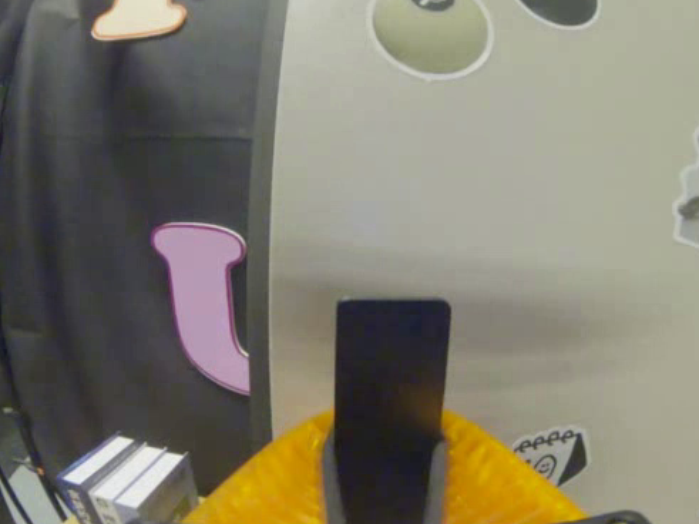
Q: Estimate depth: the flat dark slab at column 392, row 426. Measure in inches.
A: Roughly 5.1 inches.
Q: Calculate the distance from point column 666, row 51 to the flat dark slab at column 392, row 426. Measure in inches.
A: Roughly 9.0 inches.
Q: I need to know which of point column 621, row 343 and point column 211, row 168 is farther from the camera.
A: Point column 211, row 168.
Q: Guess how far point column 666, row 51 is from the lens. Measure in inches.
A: Roughly 6.7 inches.
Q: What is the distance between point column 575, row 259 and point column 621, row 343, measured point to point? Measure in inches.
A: Roughly 2.2 inches.
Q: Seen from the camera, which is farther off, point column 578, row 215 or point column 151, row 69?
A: Point column 151, row 69.
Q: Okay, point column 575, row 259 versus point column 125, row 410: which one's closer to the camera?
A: Point column 575, row 259.
